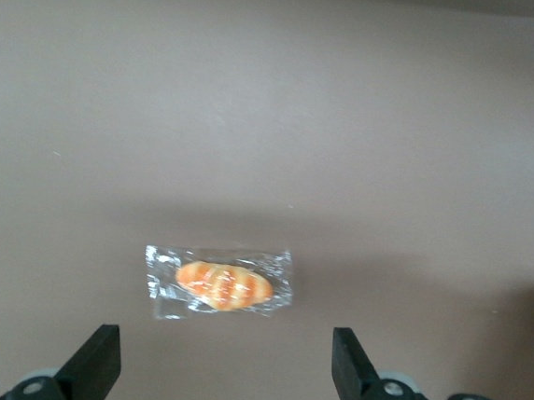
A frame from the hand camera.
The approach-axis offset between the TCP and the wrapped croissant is 317 mm.
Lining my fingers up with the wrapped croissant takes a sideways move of 25 mm left.
